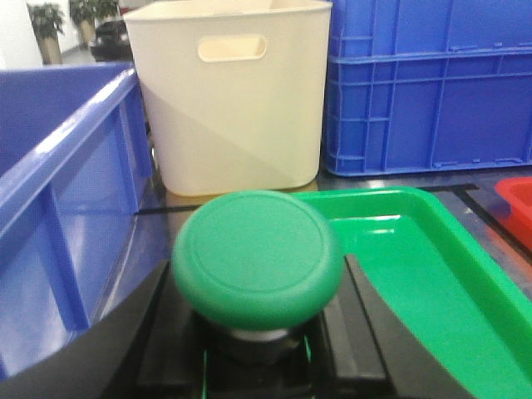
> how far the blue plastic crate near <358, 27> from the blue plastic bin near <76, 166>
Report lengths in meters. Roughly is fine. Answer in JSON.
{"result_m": 0.36}
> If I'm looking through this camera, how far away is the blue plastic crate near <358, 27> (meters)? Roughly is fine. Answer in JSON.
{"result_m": 0.50}
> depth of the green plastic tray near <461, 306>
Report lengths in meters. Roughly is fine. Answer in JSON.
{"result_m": 0.36}
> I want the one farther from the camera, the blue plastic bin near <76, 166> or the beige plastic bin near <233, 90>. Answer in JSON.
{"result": "beige plastic bin"}
